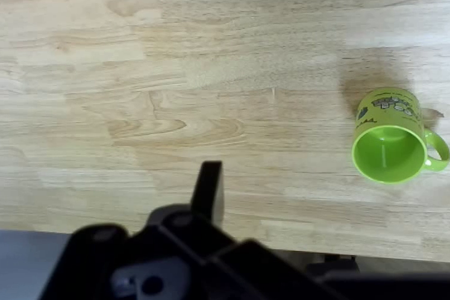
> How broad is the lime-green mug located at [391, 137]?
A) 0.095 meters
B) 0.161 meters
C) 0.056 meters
A)
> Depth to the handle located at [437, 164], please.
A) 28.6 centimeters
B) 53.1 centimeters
B)
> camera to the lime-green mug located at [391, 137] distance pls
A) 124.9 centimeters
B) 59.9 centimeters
B)
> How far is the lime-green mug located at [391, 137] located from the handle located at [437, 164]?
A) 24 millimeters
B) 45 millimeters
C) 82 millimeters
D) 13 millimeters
C)
